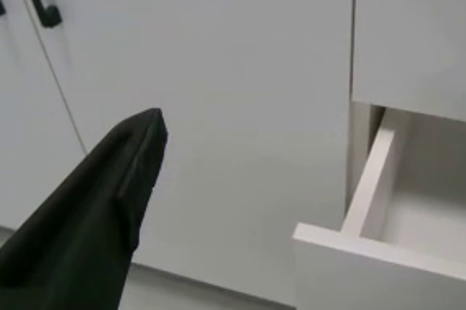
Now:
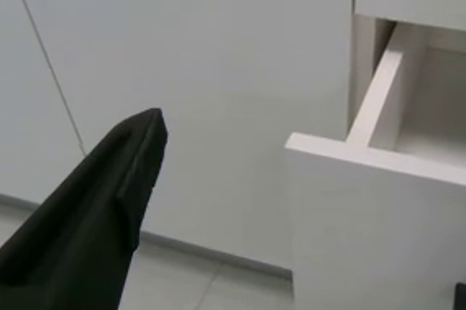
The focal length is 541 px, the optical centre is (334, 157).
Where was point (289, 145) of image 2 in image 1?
[296, 235]
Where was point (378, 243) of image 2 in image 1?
out of view
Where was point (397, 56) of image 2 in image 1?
[390, 134]
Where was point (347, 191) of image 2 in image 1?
[345, 274]
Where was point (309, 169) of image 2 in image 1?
[313, 256]
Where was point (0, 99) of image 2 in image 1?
[27, 153]
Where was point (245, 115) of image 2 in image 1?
[253, 177]
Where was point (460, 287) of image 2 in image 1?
out of view
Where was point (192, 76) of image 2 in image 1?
[206, 143]
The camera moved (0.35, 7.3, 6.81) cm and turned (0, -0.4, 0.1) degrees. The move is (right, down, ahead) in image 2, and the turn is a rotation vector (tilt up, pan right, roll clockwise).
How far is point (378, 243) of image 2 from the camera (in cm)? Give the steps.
Same point in image 1: out of view, so can't triangulate
Depth ~ 40.1 cm
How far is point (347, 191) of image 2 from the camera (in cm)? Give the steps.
Same point in image 1: (345, 274)
Lens distortion: small
Without the rotation = (345, 274) rotated by (0, 0.4, -0.1) degrees = (349, 274)
Disparity in y = 274 - 191 = 83 px
Pixels from centre = 274 - 157 = 117 px
Depth = (focal length * move down - pixels from centre * move ahead) / disparity = (541 * 7.3 - 117 * 6.81) / 83 = (3949.3 - 796.77) / 83 = 3152.53 / 83 = 38.0 cm
